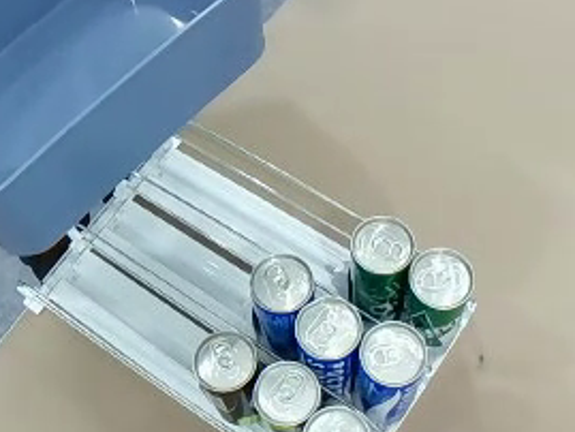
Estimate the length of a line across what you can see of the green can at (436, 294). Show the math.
Physical size ≈ 4.9 cm
Edges: (409, 281), (465, 309)
Apparent size = √((465 - 409)² + (309 - 281)²) = 63 px
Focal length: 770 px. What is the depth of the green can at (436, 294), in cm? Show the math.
Depth = focal length × physical size / apparent size = 770 × 4.9 / 63 = 59.9 cm
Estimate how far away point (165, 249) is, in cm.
78.2
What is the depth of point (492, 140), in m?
0.777
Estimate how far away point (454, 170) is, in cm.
77.1
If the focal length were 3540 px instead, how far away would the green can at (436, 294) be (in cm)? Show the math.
Depth = focal length × physical size / apparent size = 3540 × 4.9 / 63 = 275.3 cm
